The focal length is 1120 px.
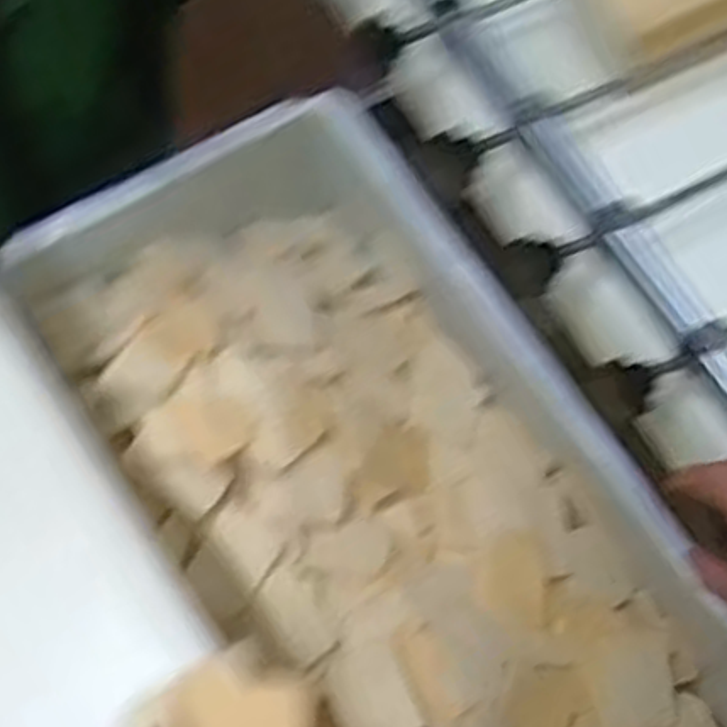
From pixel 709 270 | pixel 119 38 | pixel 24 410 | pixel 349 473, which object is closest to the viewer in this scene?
pixel 24 410

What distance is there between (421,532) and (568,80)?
14.35 inches

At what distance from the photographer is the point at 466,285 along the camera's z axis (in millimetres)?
942

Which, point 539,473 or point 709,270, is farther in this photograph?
point 539,473

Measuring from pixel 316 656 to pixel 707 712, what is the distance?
0.321 metres

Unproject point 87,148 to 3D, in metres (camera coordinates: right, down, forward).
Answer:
(-0.240, -0.182, 1.032)

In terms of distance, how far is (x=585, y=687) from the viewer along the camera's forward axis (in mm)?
870

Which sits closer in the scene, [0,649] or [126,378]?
[0,649]

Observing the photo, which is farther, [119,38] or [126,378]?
[119,38]

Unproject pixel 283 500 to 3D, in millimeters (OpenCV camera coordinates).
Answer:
(-62, 107, 869)

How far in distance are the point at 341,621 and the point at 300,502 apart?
0.099 meters

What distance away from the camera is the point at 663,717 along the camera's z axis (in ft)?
2.839

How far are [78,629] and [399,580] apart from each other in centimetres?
26.4

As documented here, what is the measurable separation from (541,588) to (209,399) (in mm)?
303

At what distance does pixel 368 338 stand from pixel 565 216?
29.3 centimetres

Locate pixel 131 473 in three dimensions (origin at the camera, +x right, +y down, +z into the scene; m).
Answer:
(-0.173, 0.084, 0.843)

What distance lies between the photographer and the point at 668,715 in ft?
2.840

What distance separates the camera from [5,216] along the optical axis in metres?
0.958

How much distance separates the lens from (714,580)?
0.578m

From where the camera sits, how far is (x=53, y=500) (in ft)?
2.329

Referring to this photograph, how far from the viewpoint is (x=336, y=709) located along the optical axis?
0.819m

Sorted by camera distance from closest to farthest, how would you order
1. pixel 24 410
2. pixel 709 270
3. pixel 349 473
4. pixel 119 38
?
pixel 24 410 → pixel 709 270 → pixel 349 473 → pixel 119 38

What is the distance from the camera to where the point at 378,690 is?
0.815m
